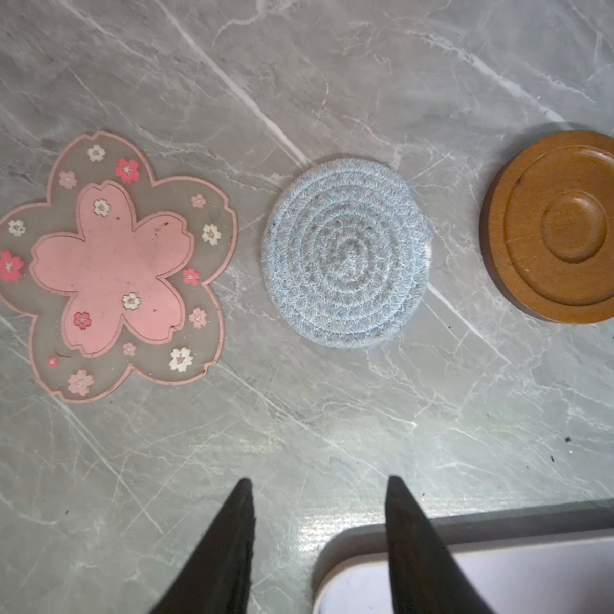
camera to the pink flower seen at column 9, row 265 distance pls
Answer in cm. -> Looks like 21 centimeters.
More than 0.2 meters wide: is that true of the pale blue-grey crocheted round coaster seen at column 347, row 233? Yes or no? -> No
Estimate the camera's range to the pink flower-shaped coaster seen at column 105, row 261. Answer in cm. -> Somewhere near 21 centimeters.
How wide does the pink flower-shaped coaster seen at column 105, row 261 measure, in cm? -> Around 15 centimeters across.
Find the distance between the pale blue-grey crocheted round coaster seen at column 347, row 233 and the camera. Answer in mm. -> 210 millimeters, roughly.
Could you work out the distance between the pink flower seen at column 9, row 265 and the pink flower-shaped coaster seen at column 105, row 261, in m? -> Around 0.06 meters, point to point.
